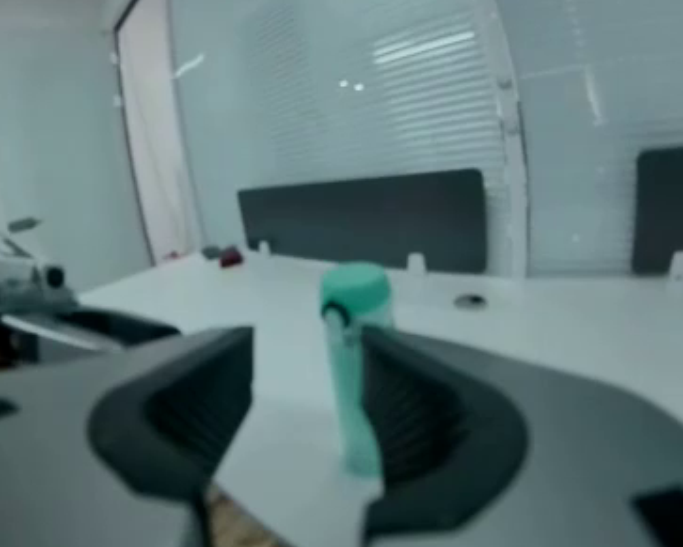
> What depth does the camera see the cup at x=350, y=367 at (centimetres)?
about 23.3 centimetres
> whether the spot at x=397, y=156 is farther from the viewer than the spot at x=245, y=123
no
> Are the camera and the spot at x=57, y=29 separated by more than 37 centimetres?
yes
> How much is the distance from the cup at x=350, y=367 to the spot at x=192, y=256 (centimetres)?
about 107.9 centimetres
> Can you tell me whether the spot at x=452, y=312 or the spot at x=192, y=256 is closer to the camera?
the spot at x=452, y=312
